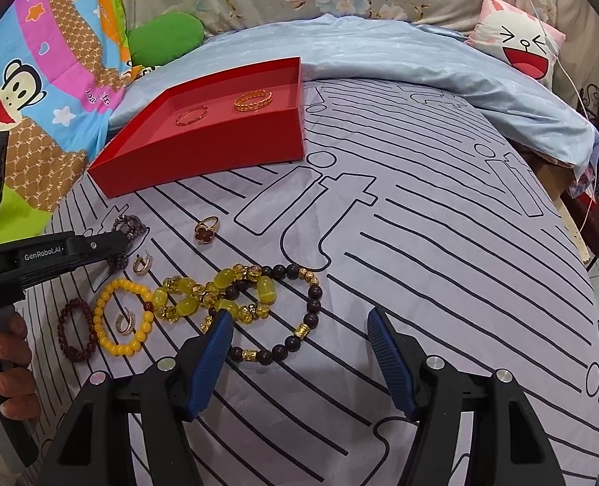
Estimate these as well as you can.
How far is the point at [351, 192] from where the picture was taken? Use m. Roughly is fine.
0.19m

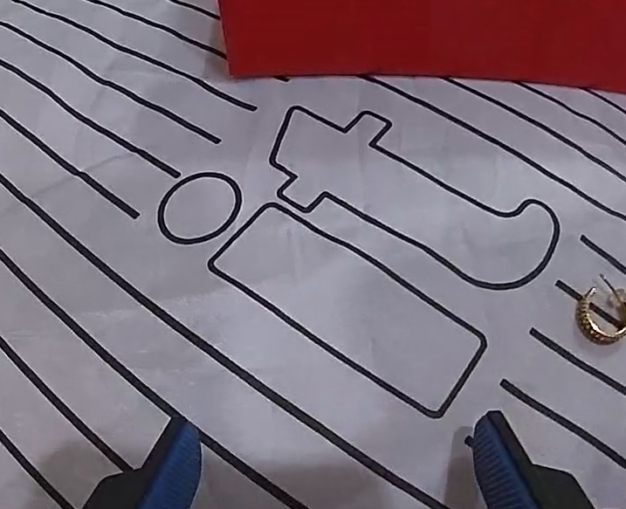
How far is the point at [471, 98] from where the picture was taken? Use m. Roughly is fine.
0.19m

